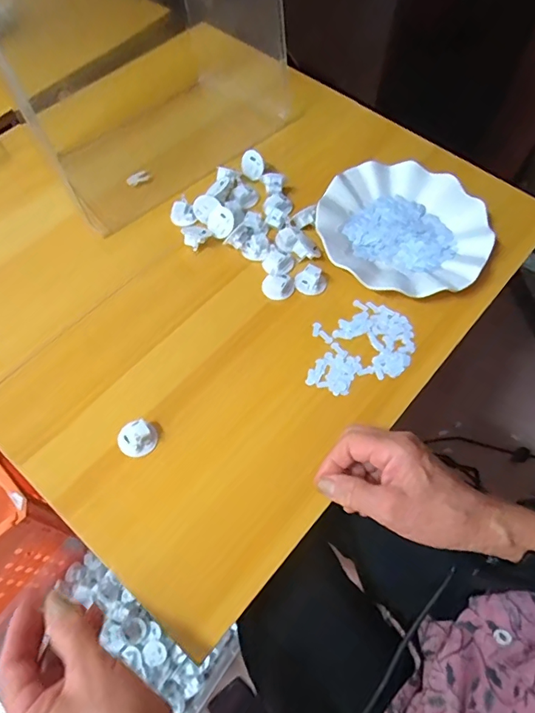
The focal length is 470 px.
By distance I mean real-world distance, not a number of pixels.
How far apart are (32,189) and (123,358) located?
0.839 ft

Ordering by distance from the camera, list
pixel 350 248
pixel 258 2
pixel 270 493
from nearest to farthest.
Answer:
pixel 270 493, pixel 350 248, pixel 258 2

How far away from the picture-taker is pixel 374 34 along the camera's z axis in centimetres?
59.9

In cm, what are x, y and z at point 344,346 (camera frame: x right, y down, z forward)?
(7.6, -1.0, 46.6)

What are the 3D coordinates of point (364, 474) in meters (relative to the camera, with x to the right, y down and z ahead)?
(0.079, 0.096, 0.385)

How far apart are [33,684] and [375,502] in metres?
0.250

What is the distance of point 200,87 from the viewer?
0.655 m

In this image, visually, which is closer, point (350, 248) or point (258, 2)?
point (350, 248)

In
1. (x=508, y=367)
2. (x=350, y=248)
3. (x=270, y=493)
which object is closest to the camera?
(x=270, y=493)

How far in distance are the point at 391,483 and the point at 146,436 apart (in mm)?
205

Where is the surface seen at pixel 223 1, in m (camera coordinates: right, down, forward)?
(-0.071, -0.573, 0.781)

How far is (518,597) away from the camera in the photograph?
1.226ft

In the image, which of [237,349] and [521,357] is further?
[521,357]

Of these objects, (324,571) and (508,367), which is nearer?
(324,571)

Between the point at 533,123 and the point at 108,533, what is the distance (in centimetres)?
118.8

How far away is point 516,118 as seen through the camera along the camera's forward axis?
42.70 inches

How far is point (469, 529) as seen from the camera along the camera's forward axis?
319 millimetres

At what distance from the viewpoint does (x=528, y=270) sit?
1079mm

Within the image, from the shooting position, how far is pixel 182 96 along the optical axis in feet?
2.167

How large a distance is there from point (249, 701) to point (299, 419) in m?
0.223

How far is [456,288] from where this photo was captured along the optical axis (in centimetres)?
47.3

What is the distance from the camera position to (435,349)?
0.469 m
